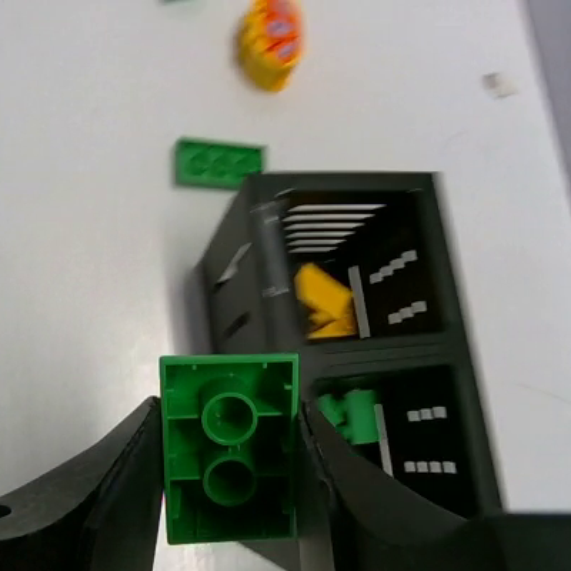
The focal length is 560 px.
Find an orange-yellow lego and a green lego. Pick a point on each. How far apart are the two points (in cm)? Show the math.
Orange-yellow lego: at (320, 303), depth ≈ 31.5 cm
Green lego: at (229, 450), depth ≈ 13.4 cm
Gap in the image plane ≈ 6.6 cm
Depth gap = 31.5 - 13.4 = 18.1 cm
Distance = √(gap in the image plane² + depth gap²) = √(6.6² + 18.1²) = 19.3 cm
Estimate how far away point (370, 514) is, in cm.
7.6
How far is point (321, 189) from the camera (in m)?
0.273
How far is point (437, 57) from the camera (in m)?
0.483
